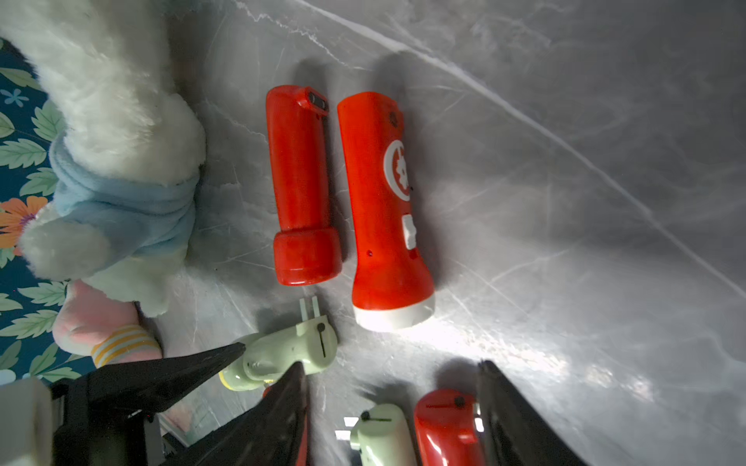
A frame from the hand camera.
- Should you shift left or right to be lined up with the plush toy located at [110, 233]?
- left
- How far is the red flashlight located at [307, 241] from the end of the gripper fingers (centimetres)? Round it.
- roughly 10 cm
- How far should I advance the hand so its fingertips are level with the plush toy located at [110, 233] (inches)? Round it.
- roughly 4 in
